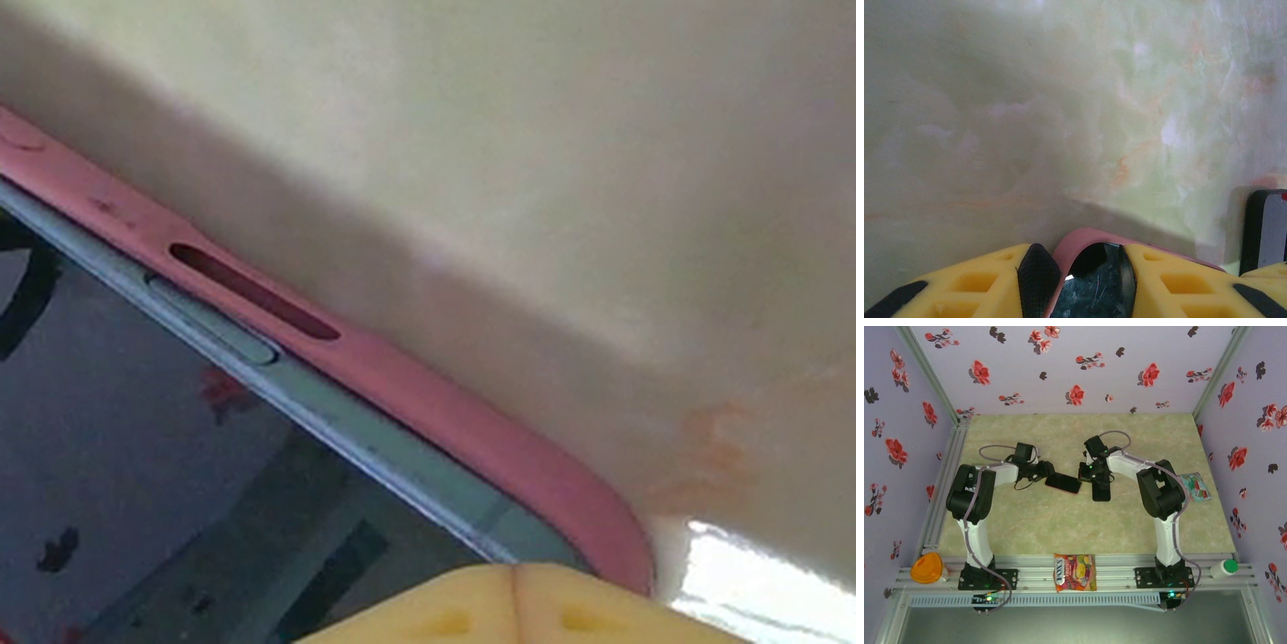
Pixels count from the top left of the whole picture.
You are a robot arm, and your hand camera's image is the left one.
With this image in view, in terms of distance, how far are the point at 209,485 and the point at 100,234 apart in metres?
0.031

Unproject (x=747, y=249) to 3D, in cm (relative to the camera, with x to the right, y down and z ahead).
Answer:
(2.9, -0.6, 9.2)

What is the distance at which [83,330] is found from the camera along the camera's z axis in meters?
0.126

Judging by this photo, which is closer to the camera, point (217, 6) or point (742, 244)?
point (742, 244)

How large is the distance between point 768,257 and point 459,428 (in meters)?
0.035

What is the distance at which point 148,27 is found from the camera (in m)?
0.120

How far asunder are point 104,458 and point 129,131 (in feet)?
0.132

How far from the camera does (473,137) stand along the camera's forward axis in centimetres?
10.3

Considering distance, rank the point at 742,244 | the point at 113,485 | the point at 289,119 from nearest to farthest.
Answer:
1. the point at 742,244
2. the point at 289,119
3. the point at 113,485

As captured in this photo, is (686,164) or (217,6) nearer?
(686,164)

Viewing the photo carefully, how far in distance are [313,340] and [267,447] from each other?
0.042 ft

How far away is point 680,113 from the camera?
9.1cm

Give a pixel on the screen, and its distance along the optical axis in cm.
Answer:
[41, 420], 13.7 cm

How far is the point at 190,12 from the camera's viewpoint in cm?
11.6

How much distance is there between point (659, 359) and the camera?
0.100m

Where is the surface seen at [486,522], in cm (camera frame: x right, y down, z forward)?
(0.6, 1.9, 10.0)

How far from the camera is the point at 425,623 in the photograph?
3.23 inches

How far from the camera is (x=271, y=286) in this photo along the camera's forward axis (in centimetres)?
11.9
